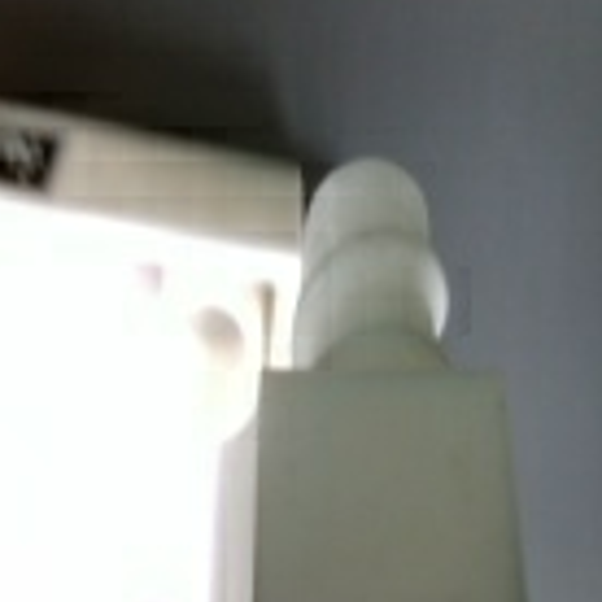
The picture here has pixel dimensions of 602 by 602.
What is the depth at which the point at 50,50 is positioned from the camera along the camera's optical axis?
0.679 feet

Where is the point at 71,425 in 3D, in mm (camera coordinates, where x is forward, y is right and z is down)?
(247, -80, 25)

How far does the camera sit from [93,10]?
0.204 m

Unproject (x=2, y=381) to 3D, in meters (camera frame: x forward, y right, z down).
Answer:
(0.240, -0.101, 0.016)

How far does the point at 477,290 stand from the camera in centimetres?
24.0

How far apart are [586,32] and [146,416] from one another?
16.4 centimetres

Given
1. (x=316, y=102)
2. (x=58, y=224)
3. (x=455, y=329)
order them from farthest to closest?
1. (x=455, y=329)
2. (x=316, y=102)
3. (x=58, y=224)

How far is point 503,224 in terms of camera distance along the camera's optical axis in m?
0.232

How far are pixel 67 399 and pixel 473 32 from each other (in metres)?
0.152

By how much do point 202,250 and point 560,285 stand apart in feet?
0.420

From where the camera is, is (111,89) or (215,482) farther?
(215,482)

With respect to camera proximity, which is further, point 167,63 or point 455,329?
point 455,329

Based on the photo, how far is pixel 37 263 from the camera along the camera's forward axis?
8.91 inches

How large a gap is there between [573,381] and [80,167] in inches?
7.02

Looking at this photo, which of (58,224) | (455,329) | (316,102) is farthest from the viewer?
(455,329)

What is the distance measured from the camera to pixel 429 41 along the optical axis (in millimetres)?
211

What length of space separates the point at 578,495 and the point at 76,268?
19.7 cm

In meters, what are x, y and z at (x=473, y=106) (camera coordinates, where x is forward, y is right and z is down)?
(0.218, 0.055, -0.035)

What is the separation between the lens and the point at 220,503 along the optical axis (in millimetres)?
262

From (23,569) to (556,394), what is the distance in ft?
0.674

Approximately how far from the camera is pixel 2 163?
193 mm

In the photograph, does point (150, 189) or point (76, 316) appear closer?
point (150, 189)

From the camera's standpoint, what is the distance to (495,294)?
241 mm
